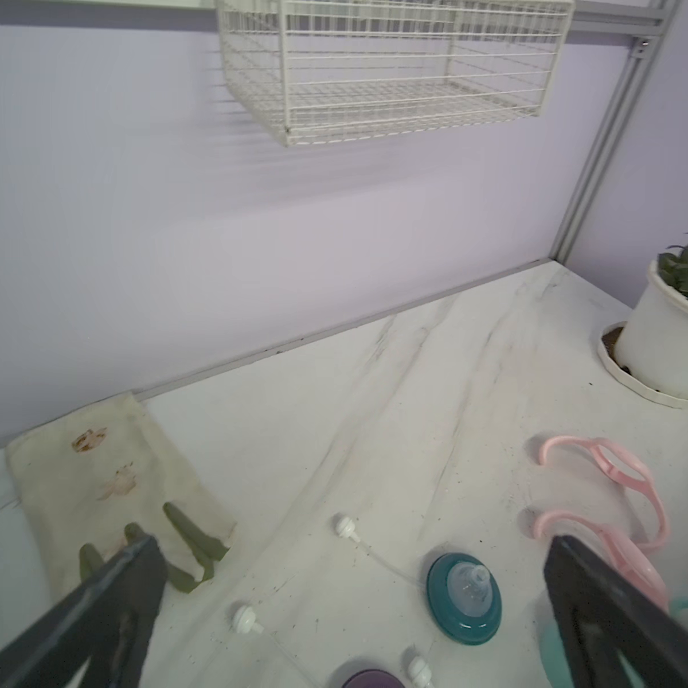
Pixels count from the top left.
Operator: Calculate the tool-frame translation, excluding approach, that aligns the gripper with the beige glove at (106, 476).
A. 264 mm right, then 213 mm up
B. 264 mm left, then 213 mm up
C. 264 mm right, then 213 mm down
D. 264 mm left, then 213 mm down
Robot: D.
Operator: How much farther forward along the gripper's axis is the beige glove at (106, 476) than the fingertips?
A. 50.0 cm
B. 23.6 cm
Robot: B.
